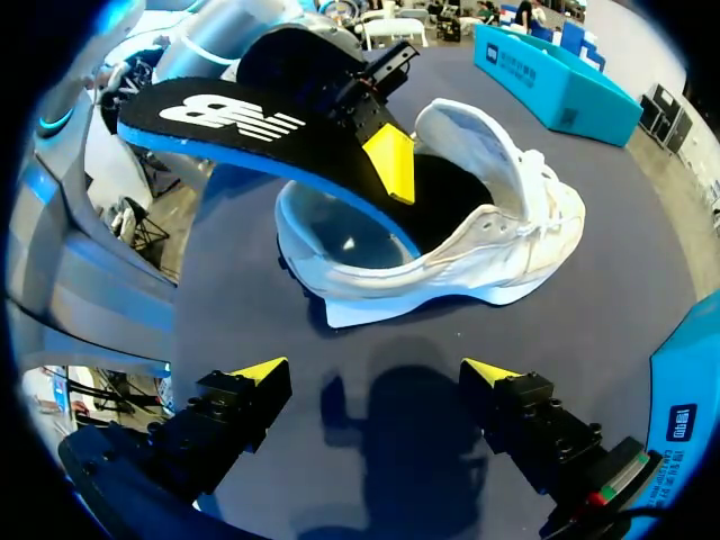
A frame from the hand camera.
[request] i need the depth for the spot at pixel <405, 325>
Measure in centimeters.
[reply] 20.3 cm
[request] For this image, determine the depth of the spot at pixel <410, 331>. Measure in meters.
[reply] 0.201 m
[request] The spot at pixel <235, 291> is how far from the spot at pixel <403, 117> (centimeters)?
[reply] 35.3 cm
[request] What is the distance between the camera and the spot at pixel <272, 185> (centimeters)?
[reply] 29.6 cm
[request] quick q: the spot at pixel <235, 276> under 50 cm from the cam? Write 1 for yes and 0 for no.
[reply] 1
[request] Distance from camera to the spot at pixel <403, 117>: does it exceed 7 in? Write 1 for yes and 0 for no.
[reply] 1
